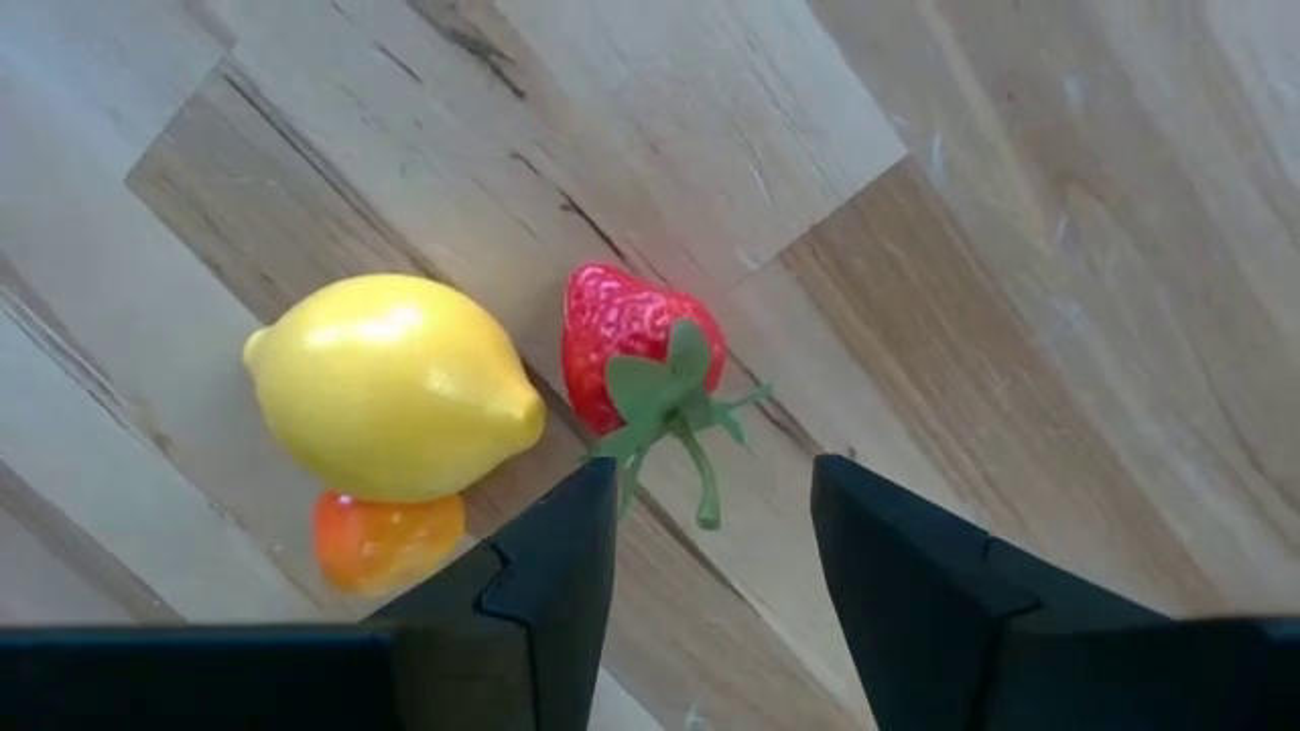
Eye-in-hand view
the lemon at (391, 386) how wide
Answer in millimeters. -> Measured across, the lemon at (391, 386) comes to 44mm.
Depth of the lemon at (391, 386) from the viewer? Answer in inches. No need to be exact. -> In this image, the depth of the lemon at (391, 386) is roughly 4in.
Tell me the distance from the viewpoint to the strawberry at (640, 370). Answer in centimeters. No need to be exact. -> The estimated depth of the strawberry at (640, 370) from the camera is 11cm.
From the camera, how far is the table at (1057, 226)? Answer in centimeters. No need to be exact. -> Relative to the camera, the table at (1057, 226) sits at a depth of 13cm.
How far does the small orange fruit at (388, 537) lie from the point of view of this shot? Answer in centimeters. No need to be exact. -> The small orange fruit at (388, 537) sits 13cm from the camera.
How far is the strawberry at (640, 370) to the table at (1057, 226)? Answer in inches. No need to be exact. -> distance from the strawberry at (640, 370) to the table at (1057, 226) is roughly 3in
